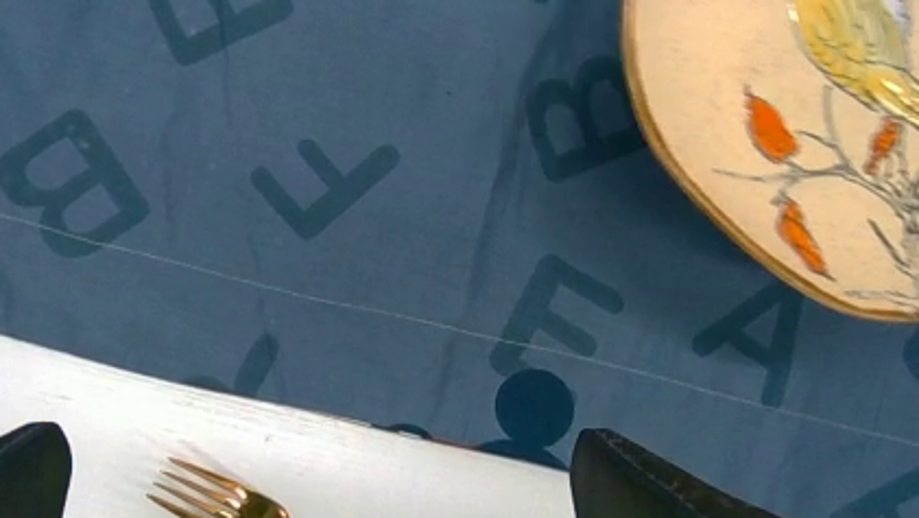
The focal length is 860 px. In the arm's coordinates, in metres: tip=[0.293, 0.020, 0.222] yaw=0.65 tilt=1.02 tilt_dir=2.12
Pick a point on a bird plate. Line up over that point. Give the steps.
Bird plate: at (843, 9)
Going straight down, the gripper lands at: (263, 449)
Error right in the image ≈ 0.195 m
Error up in the image ≈ 0.153 m
Image right, in the arm's axes = (cos(yaw), sin(yaw)) = (cos(0.65), sin(0.65)) = (0.796, 0.605)
Image up, in the arm's axes = (-sin(yaw), cos(yaw)) = (-0.605, 0.796)
Move = error right * image right + error up * image up = 0.195 * (0.796, 0.605) + 0.153 * (-0.605, 0.796) = (0.063, 0.240) m
Target = tip + move = (0.293, 0.020) + (0.063, 0.240) = (0.356, 0.260) m
Length of the move = sqrt(0.063^2 + 0.240^2) = 0.248 m
Lined up before the move (within 0.02 m)? 0.248 >= 0.02, so no
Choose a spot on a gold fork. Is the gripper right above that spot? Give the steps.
Gold fork: at (212, 501)
Going straight down, the gripper lands at: (263, 449)
Error right in the image ≈ -0.020 m
Error up in the image ≈ -0.021 m
Image right, in the arm's axes = (cos(yaw), sin(yaw)) = (cos(0.65), sin(0.65)) = (0.796, 0.605)
Image up, in the arm's axes = (-sin(yaw), cos(yaw)) = (-0.605, 0.796)
Move = error right * image right + error up * image up = -0.020 * (0.796, 0.605) + (-0.021) * (-0.605, 0.796) = (-0.003, -0.029) m
Target = tip + move = (0.293, 0.020) + (-0.003, -0.029) = (0.290, -0.009) m
Length of the move = sqrt((-0.003)^2 + (-0.029)^2) = 0.029 m
Lined up (within 0.02 m)? 0.029 >= 0.02, so no
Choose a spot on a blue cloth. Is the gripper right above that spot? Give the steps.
Blue cloth: at (225, 101)
Going straight down, the gripper lands at: (263, 449)
Error right in the image ≈ -0.018 m
Error up in the image ≈ 0.146 m
Image right, in the arm's axes = (cos(yaw), sin(yaw)) = (cos(0.65), sin(0.65)) = (0.796, 0.605)
Image up, in the arm's axes = (-sin(yaw), cos(yaw)) = (-0.605, 0.796)
Move = error right * image right + error up * image up = -0.018 * (0.796, 0.605) + 0.146 * (-0.605, 0.796) = (-0.103, 0.105) m
Target = tip + move = (0.293, 0.020) + (-0.103, 0.105) = (0.190, 0.125) m
Length of the move = sqrt((-0.103)^2 + 0.105^2) = 0.147 m
Lined up (within 0.02 m)? 0.147 >= 0.02, so no
